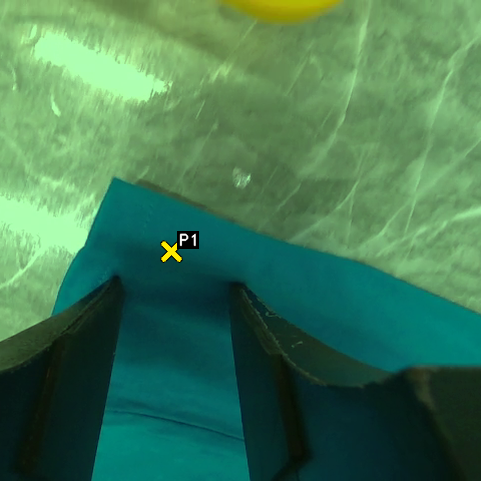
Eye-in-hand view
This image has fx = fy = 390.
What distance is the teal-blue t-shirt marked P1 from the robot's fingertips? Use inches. Roughly 0.6 inches.
